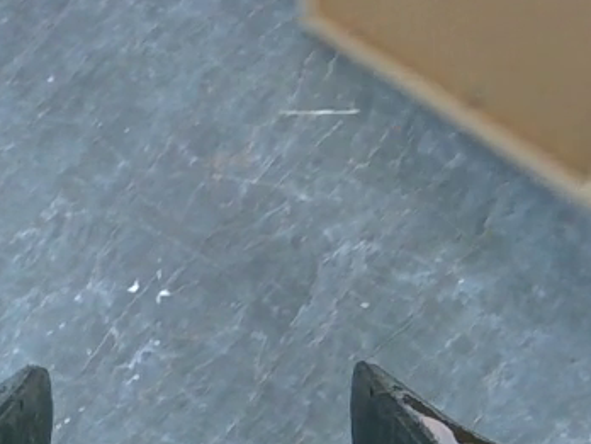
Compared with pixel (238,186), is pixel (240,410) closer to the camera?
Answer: yes
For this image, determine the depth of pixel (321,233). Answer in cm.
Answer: Pixel (321,233) has a depth from the camera of 61.2 cm.
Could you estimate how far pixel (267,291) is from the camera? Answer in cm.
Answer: Pixel (267,291) sits 58.4 cm from the camera.
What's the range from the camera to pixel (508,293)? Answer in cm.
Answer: Pixel (508,293) lies at roughly 59.5 cm from the camera.
